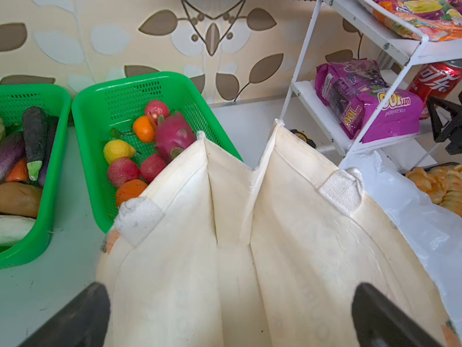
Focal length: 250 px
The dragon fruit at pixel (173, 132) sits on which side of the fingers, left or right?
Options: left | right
left
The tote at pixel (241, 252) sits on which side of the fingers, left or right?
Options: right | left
right
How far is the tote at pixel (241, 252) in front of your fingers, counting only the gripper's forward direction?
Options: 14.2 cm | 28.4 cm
28.4 cm
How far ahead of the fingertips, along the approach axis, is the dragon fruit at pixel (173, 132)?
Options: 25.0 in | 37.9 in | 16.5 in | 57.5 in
16.5 in
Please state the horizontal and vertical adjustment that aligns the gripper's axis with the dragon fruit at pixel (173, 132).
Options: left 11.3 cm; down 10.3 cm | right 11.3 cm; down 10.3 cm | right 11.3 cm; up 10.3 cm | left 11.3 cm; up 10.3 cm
left 11.3 cm; down 10.3 cm
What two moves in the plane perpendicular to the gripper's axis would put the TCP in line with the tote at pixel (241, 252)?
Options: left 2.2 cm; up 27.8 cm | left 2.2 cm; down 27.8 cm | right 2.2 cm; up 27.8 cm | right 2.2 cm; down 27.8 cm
right 2.2 cm; down 27.8 cm
